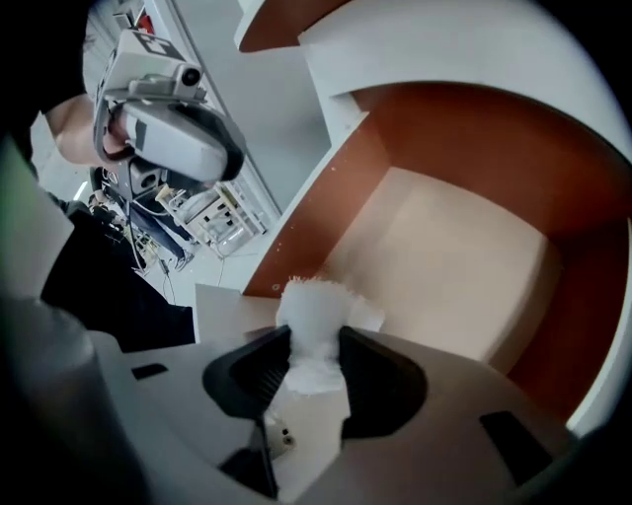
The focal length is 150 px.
Which is farther from the spot the photo was taken from, the surface at 293,225 or the surface at 377,347?
[A] the surface at 377,347
[B] the surface at 293,225
=> B
Estimate the distance from the camera to the drawer seen at 445,257.
[A] 2 inches
[B] 23 inches
[C] 5 inches
[D] 11 inches
=> C
Let me check the distance from the surface at 370,126 to the drawer seen at 445,257.
[A] 4 inches
[B] 7 inches
=> B
What's the as-the-crow-flies distance from the surface at 310,257 to the surface at 377,347?
[A] 3 inches
[B] 11 inches
[C] 6 inches
[D] 19 inches
=> C
what depth is the surface at 416,290 at
[A] 3 inches
[B] 2 inches
[C] 1 inch
[D] 6 inches
=> D
So how far away from us is the surface at 370,126 in this picture?
[A] 29 inches
[B] 6 inches
[C] 10 inches
[D] 16 inches
=> B
Can you tell if the surface at 350,369 is closer to the camera than the surface at 310,257?
[A] No
[B] Yes
=> B
